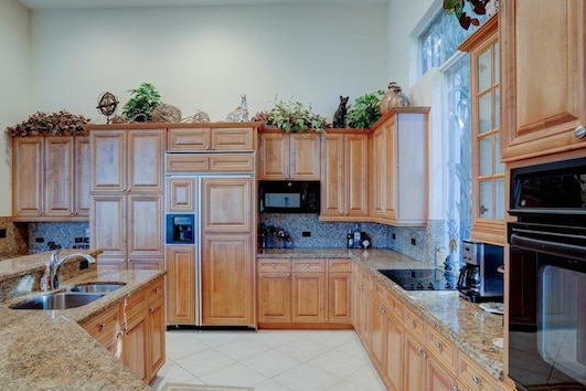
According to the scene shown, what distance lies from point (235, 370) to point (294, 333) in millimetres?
1023

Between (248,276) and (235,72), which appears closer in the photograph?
(248,276)

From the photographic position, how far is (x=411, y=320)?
208cm

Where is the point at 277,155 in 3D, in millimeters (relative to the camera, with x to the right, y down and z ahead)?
(-194, -502, 4183)

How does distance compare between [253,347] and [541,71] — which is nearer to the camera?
[541,71]

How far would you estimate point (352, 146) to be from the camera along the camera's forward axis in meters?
4.18

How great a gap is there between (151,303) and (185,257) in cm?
126

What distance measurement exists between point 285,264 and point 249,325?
0.81 metres

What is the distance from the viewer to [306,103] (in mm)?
4559

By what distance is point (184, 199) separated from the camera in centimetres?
389

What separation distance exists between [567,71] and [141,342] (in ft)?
9.17

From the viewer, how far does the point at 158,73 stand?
4624mm

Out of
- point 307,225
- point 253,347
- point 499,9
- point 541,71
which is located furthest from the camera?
point 307,225

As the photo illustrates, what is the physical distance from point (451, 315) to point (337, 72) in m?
3.64

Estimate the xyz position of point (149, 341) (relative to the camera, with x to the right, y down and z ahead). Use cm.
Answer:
(-111, 113, 257)

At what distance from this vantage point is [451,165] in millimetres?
3081

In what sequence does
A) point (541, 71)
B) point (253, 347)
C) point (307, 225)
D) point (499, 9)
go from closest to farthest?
1. point (541, 71)
2. point (499, 9)
3. point (253, 347)
4. point (307, 225)

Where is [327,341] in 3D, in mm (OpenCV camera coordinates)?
(369, 1581, 3611)

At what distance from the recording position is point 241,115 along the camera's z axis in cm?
415

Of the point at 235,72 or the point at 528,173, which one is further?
the point at 235,72

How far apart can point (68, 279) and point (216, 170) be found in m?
1.84

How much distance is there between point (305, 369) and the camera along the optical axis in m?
3.01

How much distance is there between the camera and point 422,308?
190cm
